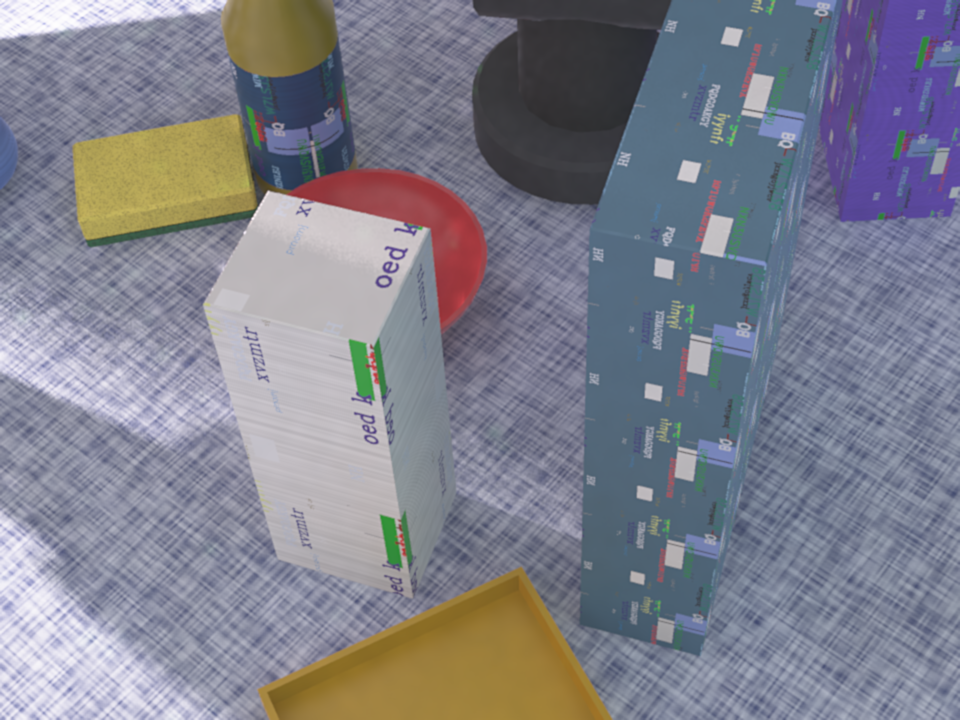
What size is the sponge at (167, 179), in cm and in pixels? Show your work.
Physical span ≈ 10.2 cm
Edge pixels: (76, 196), (250, 165)
Apparent span = √((250 − 76)² + (196 − 165)²) = 177 px
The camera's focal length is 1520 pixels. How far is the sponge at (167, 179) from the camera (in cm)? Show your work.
Depth = focal length × physical span ÷ apparent span = 1520 × 10.2 ÷ 177 = 87.6 cm
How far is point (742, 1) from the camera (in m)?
0.575
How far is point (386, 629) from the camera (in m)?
0.722
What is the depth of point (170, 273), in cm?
88.6
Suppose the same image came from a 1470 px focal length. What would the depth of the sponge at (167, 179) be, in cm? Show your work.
Depth = focal length × physical span ÷ apparent span = 1470 × 10.2 ÷ 177 = 84.7 cm
